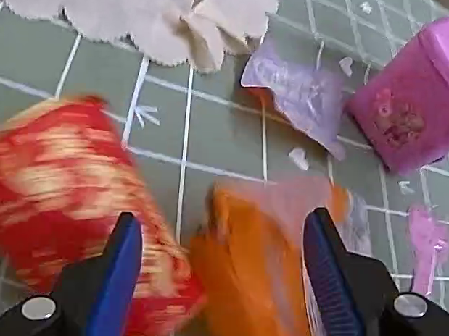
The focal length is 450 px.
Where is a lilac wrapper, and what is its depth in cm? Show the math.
Pixel: (298, 90)
Edges: (252, 53), (342, 118)
Apparent size = √((342 - 252)² + (118 - 53)²) = 111 px
Actual size ≈ 7.8 cm
Depth = focal length · actual size / apparent size = 450 · 7.8 / 111 = 31.6 cm
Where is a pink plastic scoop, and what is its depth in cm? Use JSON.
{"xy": [429, 245], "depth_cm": 28.6}
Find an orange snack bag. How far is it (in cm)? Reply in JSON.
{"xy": [262, 329], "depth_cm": 15.8}
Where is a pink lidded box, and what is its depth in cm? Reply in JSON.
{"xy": [432, 104], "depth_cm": 25.2}
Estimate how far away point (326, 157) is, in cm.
28.0
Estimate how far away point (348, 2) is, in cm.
39.1
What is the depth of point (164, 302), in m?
0.14
